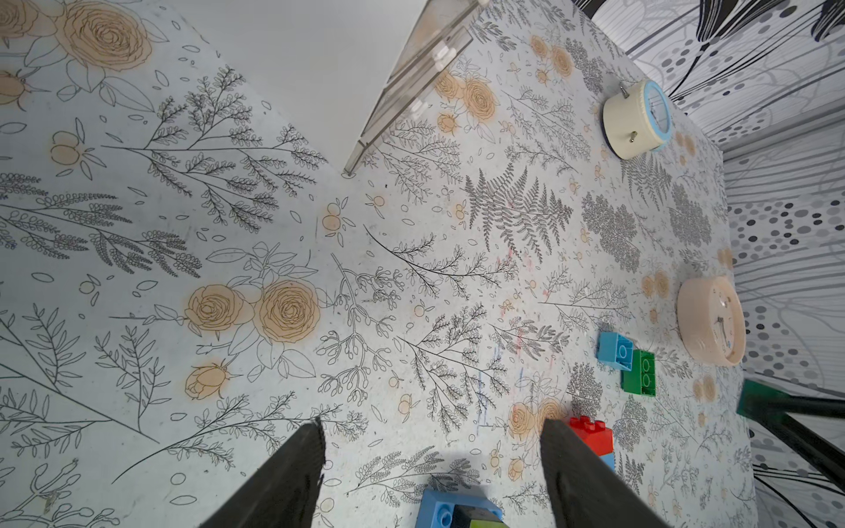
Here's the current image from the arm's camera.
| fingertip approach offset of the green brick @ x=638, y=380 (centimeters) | 18.6 |
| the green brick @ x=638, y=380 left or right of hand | right |
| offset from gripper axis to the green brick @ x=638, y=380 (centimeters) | 24.2 right; 17.5 down |
